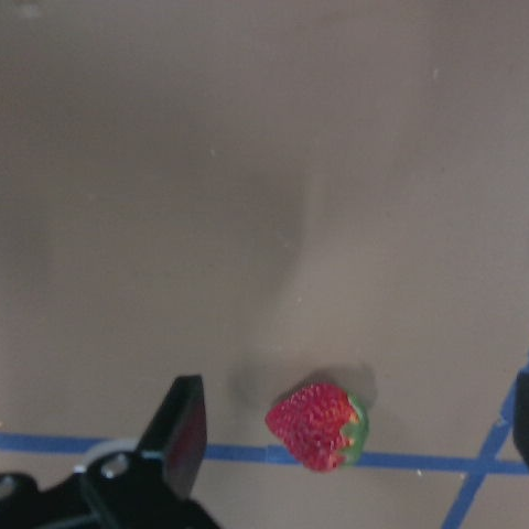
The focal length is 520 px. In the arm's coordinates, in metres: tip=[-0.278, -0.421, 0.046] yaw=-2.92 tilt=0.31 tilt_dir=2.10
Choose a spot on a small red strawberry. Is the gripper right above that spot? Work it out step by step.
Small red strawberry: at (320, 423)
Spot straight below the gripper: (340, 304)
Offset right in the image: about -0.011 m
Offset up in the image: about -0.043 m
Image right, in the arm's axes = (cos(yaw), sin(yaw)) = (cos(-2.92), sin(-2.92)) = (-0.976, -0.220)
Image up, in the arm's axes = (-sin(yaw), cos(yaw)) = (0.220, -0.976)
Move = offset right * image right + offset up * image up = -0.011 * (-0.976, -0.220) + (-0.043) * (0.220, -0.976) = (0.001, 0.044) m
Target = tip + move = (-0.278, -0.421) + (0.001, 0.044) = (-0.277, -0.377) m
Distance to move = sqrt(0.001^2 + 0.044^2) = 0.044 m
Lined up (within 0.02 m)? 0.044 >= 0.02, so no
